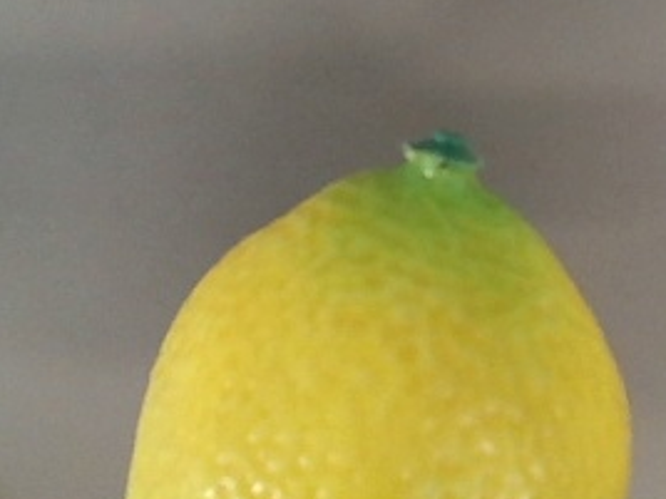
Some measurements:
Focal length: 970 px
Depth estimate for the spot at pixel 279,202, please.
about 298 mm
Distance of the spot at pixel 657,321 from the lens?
about 275 mm
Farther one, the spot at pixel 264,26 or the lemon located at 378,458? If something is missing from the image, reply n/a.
the spot at pixel 264,26
